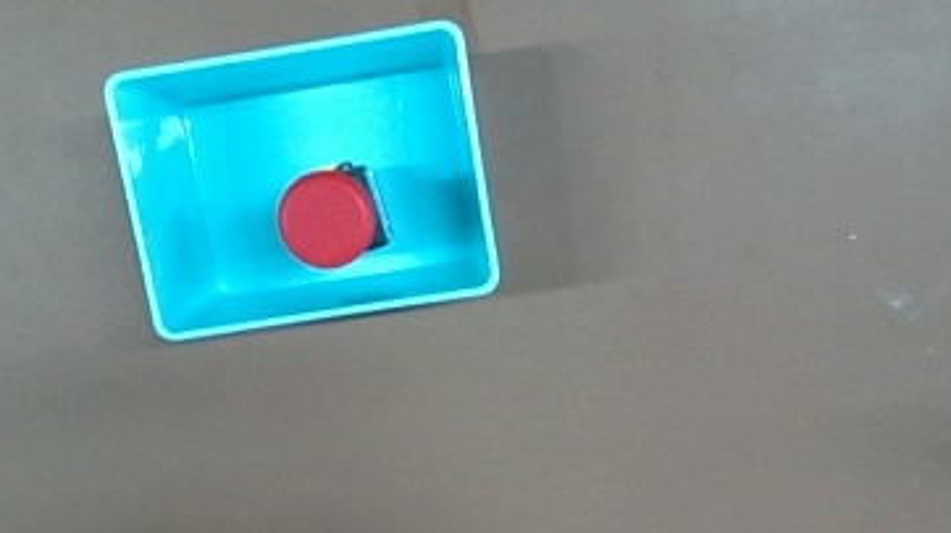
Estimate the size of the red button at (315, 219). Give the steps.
Real span ≈ 3.8 cm
Opposite edges: (279, 219), (376, 219)
Span in the image = 376 - 279 = 97 px
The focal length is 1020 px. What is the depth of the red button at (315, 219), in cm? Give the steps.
Depth = focal length × real span / span in the image = 1020 × 3.8 / 97 = 40.0 cm
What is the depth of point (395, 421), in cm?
50.0
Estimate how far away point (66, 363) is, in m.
0.496
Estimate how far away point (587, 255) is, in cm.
48.3
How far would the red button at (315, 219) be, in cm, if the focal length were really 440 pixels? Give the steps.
Depth = focal length × real span / span in the image = 440 × 3.8 / 97 = 17.2 cm
